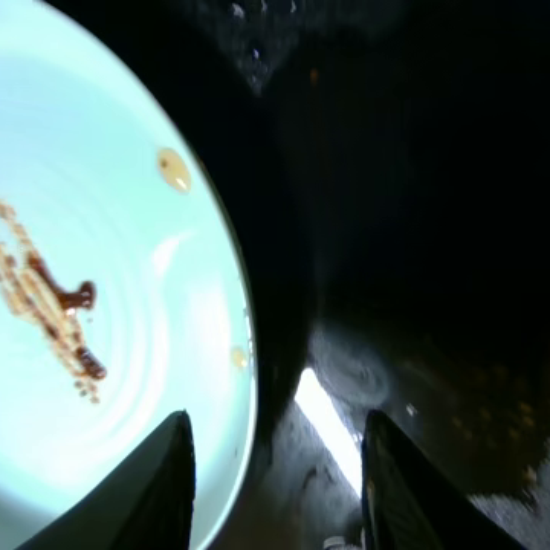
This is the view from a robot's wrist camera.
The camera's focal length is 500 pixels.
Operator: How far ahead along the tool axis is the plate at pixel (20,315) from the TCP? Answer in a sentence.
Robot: The along-axis distance from the fingertips to the plate at pixel (20,315) works out to 6.6 cm.
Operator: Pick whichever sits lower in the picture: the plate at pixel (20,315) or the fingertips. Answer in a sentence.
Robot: The fingertips are lower in the picture.
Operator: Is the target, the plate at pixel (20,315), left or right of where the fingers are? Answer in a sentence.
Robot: Compared with the jaws, the plate at pixel (20,315) is off to the left.
